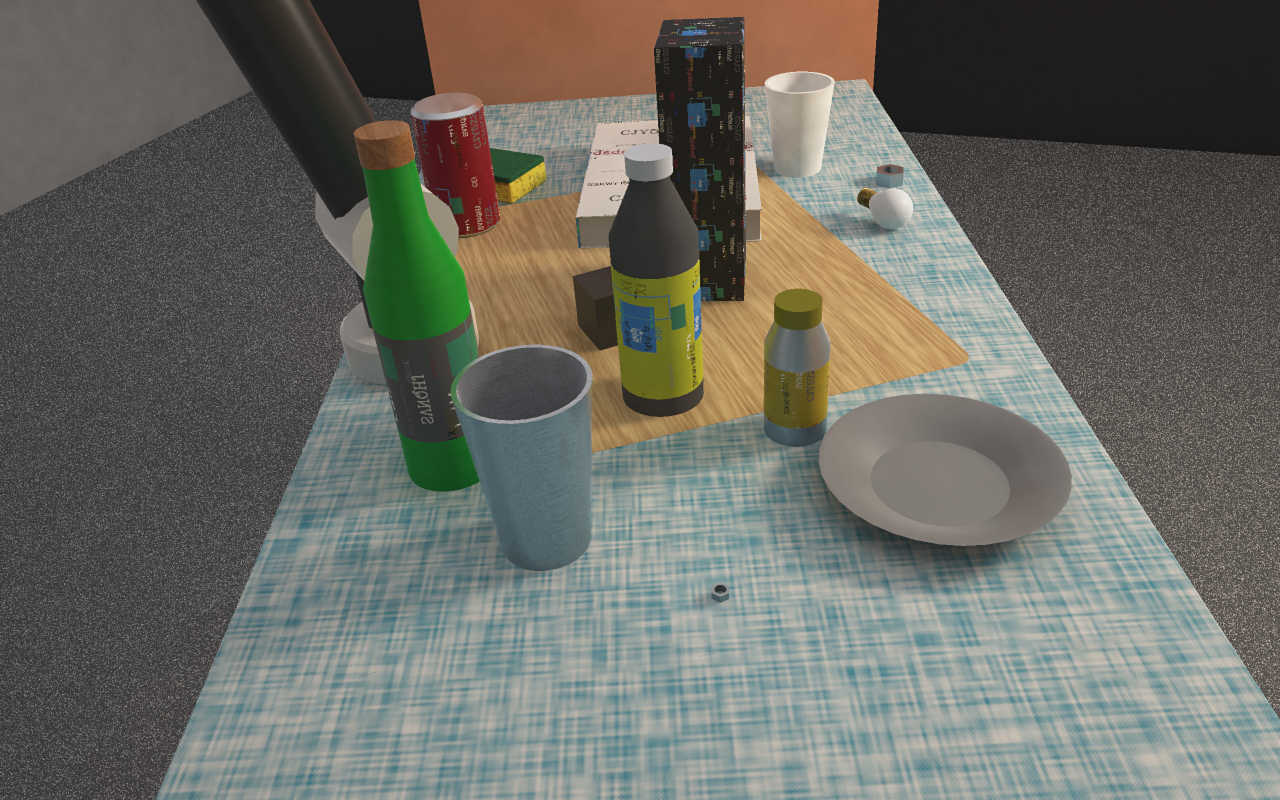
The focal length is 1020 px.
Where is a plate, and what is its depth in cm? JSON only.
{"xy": [945, 469], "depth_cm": 64.0}
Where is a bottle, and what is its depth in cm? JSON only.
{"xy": [796, 370], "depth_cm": 64.2}
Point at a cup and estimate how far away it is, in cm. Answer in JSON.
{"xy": [532, 452], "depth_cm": 53.4}
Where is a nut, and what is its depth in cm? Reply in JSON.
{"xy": [889, 176], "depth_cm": 100.2}
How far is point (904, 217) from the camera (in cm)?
91.4
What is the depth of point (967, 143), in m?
3.125
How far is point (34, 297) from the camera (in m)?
2.669
